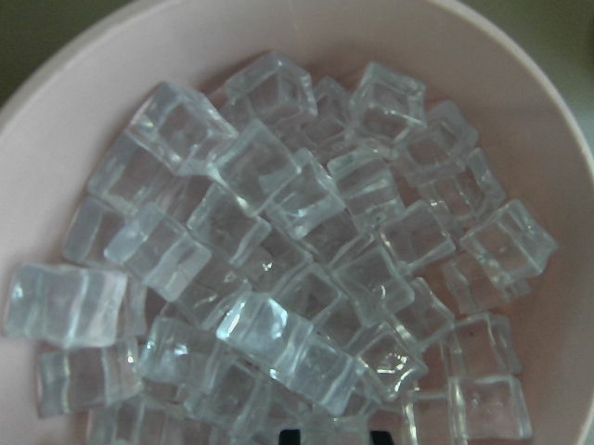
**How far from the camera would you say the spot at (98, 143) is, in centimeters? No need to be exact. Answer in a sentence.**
Along the camera's viewing axis, the spot at (98, 143) is 14 centimeters out.

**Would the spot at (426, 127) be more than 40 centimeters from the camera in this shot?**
no

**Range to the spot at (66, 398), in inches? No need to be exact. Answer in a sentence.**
The depth of the spot at (66, 398) is 6 inches.

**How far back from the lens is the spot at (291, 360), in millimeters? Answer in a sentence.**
The distance between the lens and the spot at (291, 360) is 153 millimeters.

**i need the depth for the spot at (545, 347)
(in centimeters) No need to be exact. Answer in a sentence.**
The distance from the camera to the spot at (545, 347) is 16 centimeters.

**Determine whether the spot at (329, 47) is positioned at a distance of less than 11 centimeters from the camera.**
no

